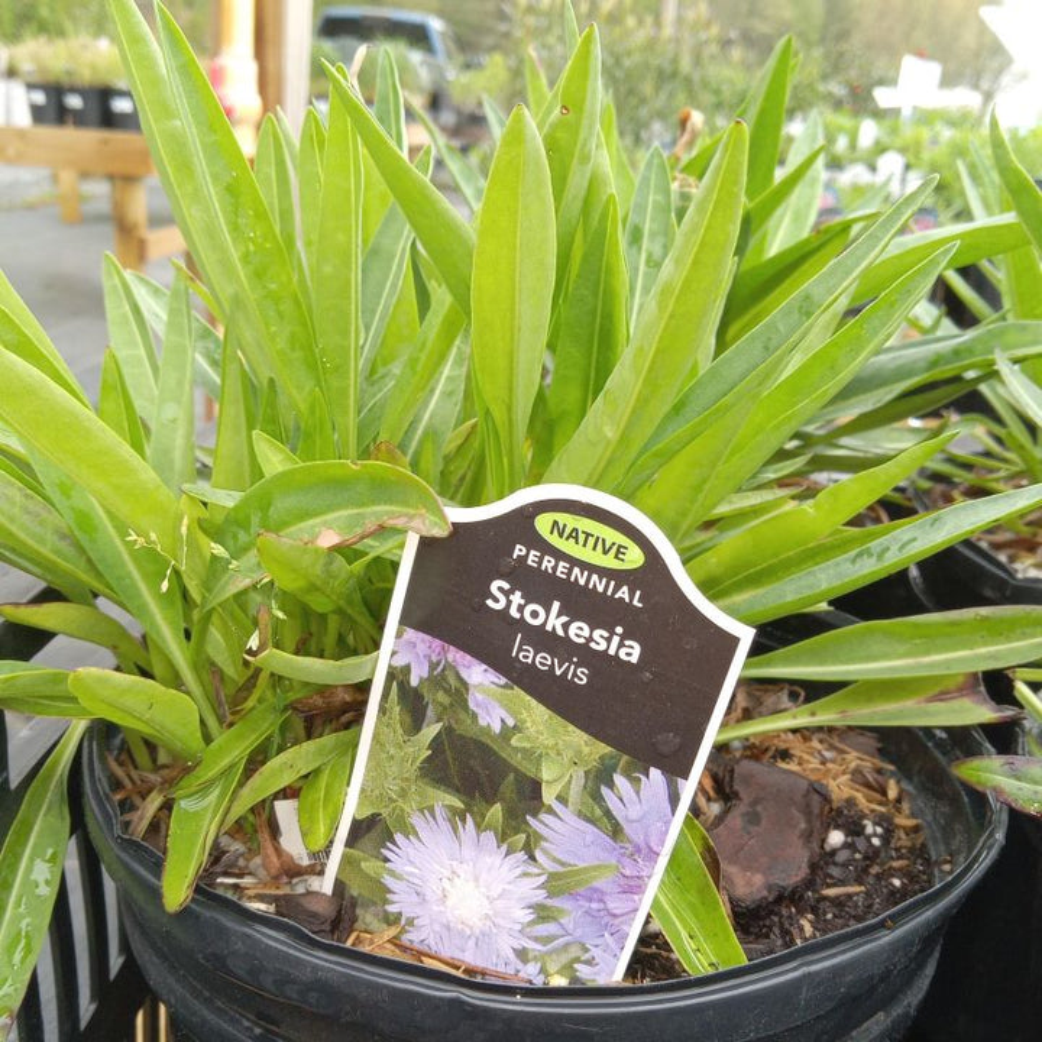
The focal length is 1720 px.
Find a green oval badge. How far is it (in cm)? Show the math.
Pixel: (589, 540)
Edge pixels: (536, 520), (643, 562)
Size in the image = √((643 − 536)² + (562 − 520)²) = 115 px
Actual size ≈ 3.1 cm
Distance from the camera = focal length × actual size ÷ size in the image = 1720 × 3.1 ÷ 115 = 46.4 cm
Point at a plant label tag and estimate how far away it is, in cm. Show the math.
Pixel: (534, 737)
Edge pixels: (465, 967), (604, 494)
Size in the image = √((604 − 465)² + (967 − 494)²) = 493 px
Actual size ≈ 14.0 cm
Distance from the camera = focal length × actual size ÷ size in the image = 1720 × 14.0 ÷ 493 = 48.8 cm
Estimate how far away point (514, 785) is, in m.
0.494
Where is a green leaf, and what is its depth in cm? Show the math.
Pixel: (513, 293)
Edge pixels: (504, 492), (521, 110)
Size in the image = √((521 − 504)² + (492 − 110)²) = 382 px
Actual size ≈ 10.5 cm
Distance from the camera = focal length × actual size ÷ size in the image = 1720 × 10.5 ÷ 382 = 47.3 cm
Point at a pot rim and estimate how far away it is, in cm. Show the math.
Pixel: (546, 996)
Edge pixels: (90, 837), (958, 902)
Size in the image = √((958 − 90)² + (902 − 837)²) = 870 px
Actual size ≈ 23.4 cm
Distance from the camera = focal length × actual size ÷ size in the image = 1720 × 23.4 ÷ 870 = 46.3 cm
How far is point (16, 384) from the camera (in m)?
0.439
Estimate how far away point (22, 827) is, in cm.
53.7
